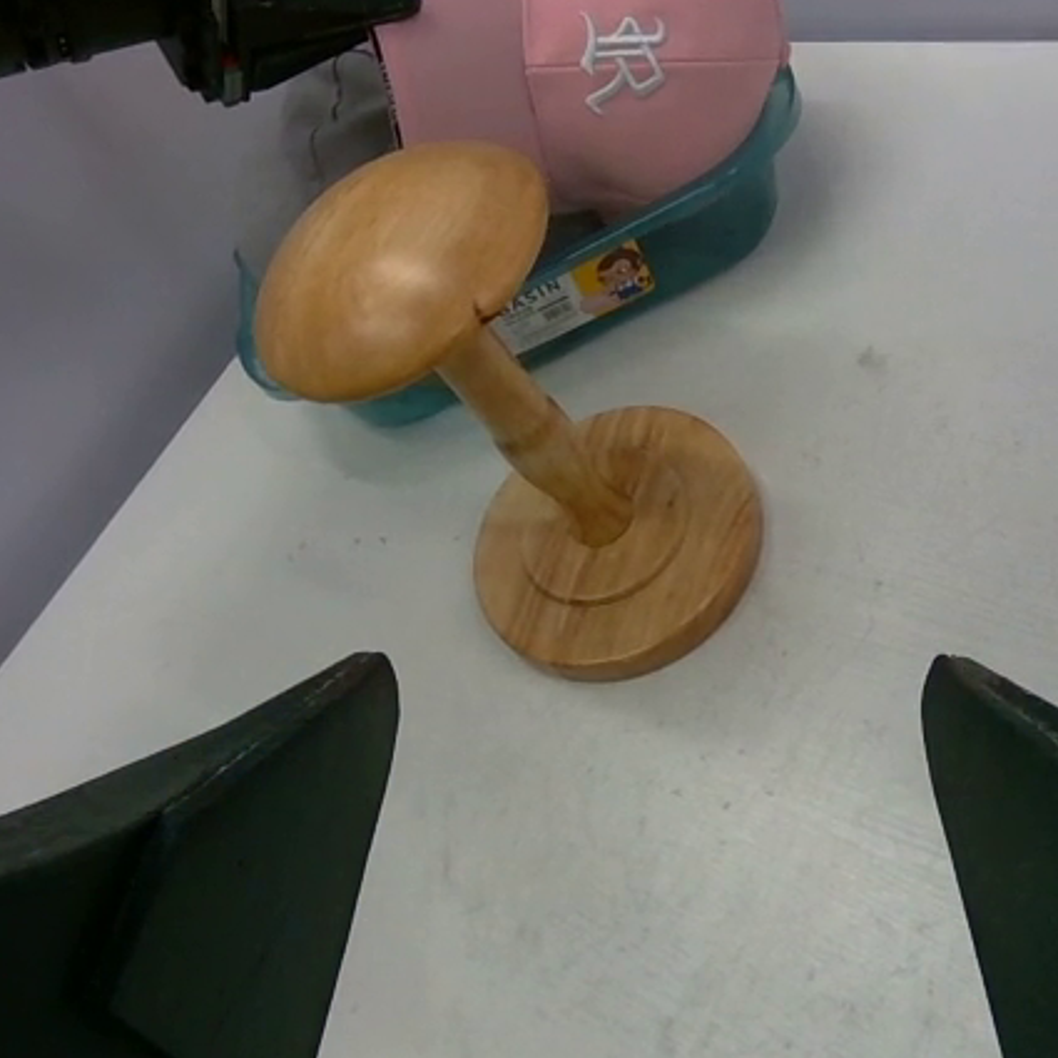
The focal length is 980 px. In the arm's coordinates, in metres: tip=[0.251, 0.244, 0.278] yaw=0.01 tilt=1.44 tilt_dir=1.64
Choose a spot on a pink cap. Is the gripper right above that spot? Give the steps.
Pink cap: pixel (611, 60)
Going straight down, the gripper lands at: (928, 951)
Gap right in the picture ≈ -0.073 m
Gap up in the picture ≈ 0.384 m
Picture right, in the arm's axes = (cos(yaw), sin(yaw)) = (cos(0.01), sin(0.01)) = (1.000, 0.010)
Picture up, in the arm's axes = (-sin(yaw), cos(yaw)) = (-0.010, 1.000)
Move = gap right × picture right + gap up × picture up = -0.073 × (1.000, 0.010) + 0.384 × (-0.010, 1.000) = (-0.077, 0.383) m
New position = tip + move = (0.251, 0.244) + (-0.077, 0.383) = (0.174, 0.627) m
Distance to move = √((-0.077)² + 0.383²) = 0.391 m
Lined up (within 0.02 m)? 0.391 ≥ 0.02, so no
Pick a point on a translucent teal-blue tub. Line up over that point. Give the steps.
Translucent teal-blue tub: pixel (596, 280)
Going straight down, the gripper lands at: (928, 951)
Gap right in the picture ≈ -0.125 m
Gap up in the picture ≈ 0.349 m
Picture right, in the arm's axes = (cos(yaw), sin(yaw)) = (cos(0.01), sin(0.01)) = (1.000, 0.010)
Picture up, in the arm's axes = (-sin(yaw), cos(yaw)) = (-0.010, 1.000)
Move = gap right × picture right + gap up × picture up = -0.125 × (1.000, 0.010) + 0.349 × (-0.010, 1.000) = (-0.128, 0.348) m
New position = tip + move = (0.251, 0.244) + (-0.128, 0.348) = (0.123, 0.592) m
Distance to move = √((-0.128)² + 0.348²) = 0.371 m
Lined up before moving (within 0.02 m)? 0.371 ≥ 0.02, so no
